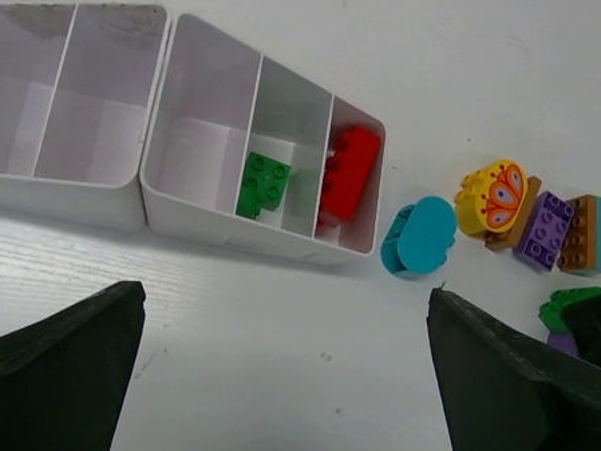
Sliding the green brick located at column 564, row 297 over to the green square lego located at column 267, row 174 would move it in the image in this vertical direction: up.
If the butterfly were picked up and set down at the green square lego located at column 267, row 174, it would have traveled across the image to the left.
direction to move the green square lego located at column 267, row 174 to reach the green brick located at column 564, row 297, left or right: right
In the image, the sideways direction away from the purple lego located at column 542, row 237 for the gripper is left.
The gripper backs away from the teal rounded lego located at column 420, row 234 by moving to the left.
